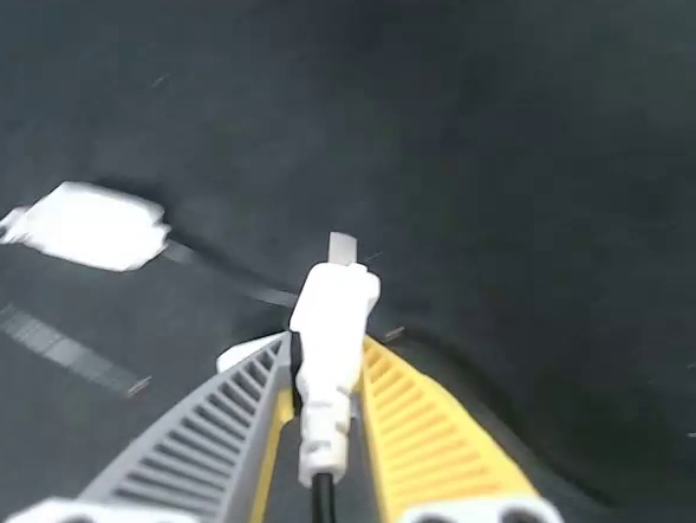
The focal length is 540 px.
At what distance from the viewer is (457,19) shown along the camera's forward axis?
0.230 m

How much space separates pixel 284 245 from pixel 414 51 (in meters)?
0.104

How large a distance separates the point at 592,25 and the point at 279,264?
0.167 metres

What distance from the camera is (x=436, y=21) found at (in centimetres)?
23.2

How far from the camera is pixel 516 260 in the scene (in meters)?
0.237

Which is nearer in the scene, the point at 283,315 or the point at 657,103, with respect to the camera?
the point at 657,103

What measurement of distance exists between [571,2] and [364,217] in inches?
4.75

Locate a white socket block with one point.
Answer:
[86,226]

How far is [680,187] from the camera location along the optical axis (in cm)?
22.2

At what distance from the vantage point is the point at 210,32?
251mm

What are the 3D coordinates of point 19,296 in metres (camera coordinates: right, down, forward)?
(-0.178, 0.019, 0.287)

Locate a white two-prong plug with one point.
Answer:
(336, 299)

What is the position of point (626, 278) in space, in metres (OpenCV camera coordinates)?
(0.117, 0.007, 0.229)

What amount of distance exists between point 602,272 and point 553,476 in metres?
0.093

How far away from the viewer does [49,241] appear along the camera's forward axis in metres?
0.279

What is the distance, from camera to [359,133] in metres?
0.243

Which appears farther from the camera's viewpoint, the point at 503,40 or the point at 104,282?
the point at 104,282

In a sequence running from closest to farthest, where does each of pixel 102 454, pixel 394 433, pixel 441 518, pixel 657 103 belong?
1. pixel 441 518
2. pixel 394 433
3. pixel 657 103
4. pixel 102 454

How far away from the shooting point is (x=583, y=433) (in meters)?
0.239
